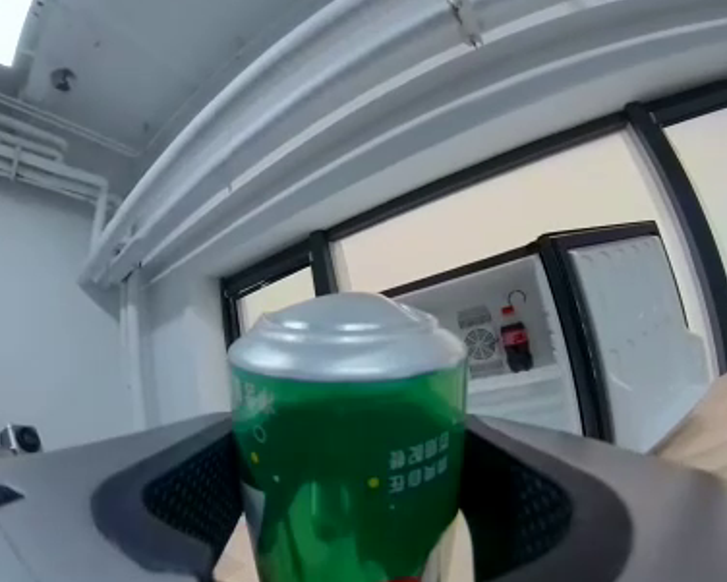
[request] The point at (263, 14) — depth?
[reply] 140.3 cm
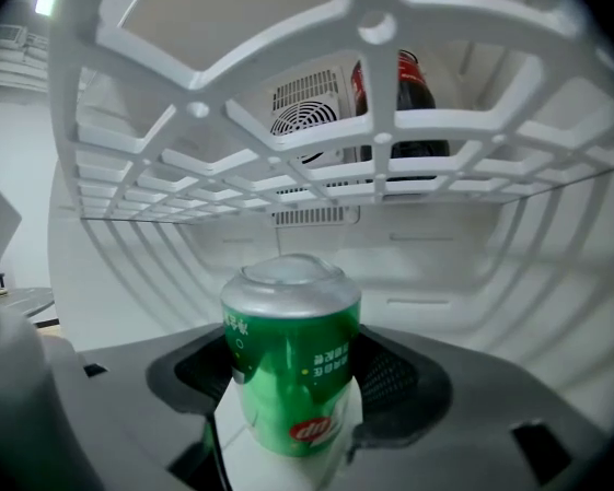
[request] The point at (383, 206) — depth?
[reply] 13.7 cm
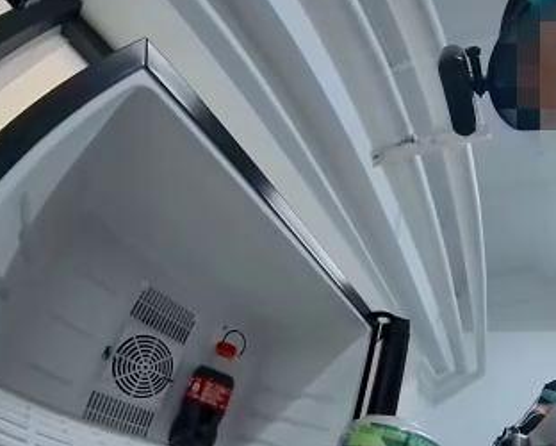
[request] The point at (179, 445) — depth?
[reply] 25.8 cm
